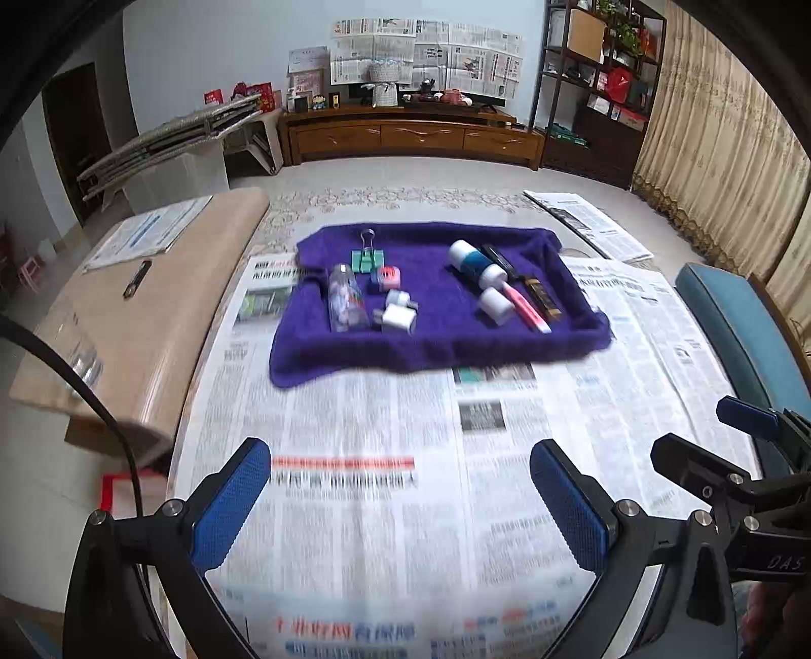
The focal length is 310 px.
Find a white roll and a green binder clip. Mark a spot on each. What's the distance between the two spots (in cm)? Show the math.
White roll: at (494, 303), depth ≈ 32.6 cm
Green binder clip: at (367, 259), depth ≈ 38.3 cm
Difference across the image ≈ 15.8 cm
Depth difference = 38.3 - 32.6 = 5.7 cm
Total distance = sqrt(difference across the image^2 + depth difference^2) = sqrt(15.8^2 + 5.7^2) = 16.8 cm
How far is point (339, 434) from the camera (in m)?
0.26
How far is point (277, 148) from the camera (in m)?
1.63
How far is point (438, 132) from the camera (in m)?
1.69
